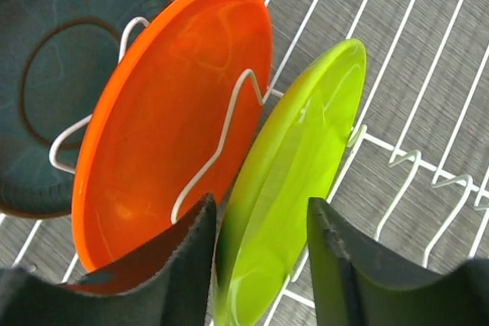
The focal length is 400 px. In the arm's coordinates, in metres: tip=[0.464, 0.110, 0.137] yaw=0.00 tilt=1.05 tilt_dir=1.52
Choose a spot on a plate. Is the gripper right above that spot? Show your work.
Plate: at (34, 39)
Where the gripper would land: (251, 214)
Offset right in the image ≈ -0.096 m
Offset up in the image ≈ 0.069 m
Image right, in the arm's axes = (cos(yaw), sin(yaw)) = (cos(0.00), sin(0.00)) = (1.000, 0.000)
Image up, in the arm's axes = (-sin(yaw), cos(yaw)) = (0.000, 1.000)
Move = offset right × image right + offset up × image up = -0.096 × (1.000, 0.000) + 0.069 × (0.000, 1.000) = (-0.096, 0.069) m
Goal = tip + move = (0.464, 0.110) + (-0.096, 0.069) = (0.368, 0.179) m
Distance to move = √((-0.096)² + 0.069²) = 0.118 m
Lined up (within 0.02 m)? 0.118 ≥ 0.02, so no
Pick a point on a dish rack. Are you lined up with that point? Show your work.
Dish rack: at (468, 139)
Where the gripper would land: (251, 214)
Offset right in the image ≈ 0.155 m
Offset up in the image ≈ 0.052 m
Image right, in the arm's axes = (cos(yaw), sin(yaw)) = (cos(0.00), sin(0.00)) = (1.000, 0.000)
Image up, in the arm's axes = (-sin(yaw), cos(yaw)) = (0.000, 1.000)
Move = offset right × image right + offset up × image up = 0.155 × (1.000, 0.000) + 0.052 × (0.000, 1.000) = (0.155, 0.052) m
Goal = tip + move = (0.464, 0.110) + (0.155, 0.052) = (0.619, 0.162) m
Distance to move = √(0.155² + 0.052²) = 0.163 m
Lined up (within 0.02 m)? 0.163 ≥ 0.02, so no
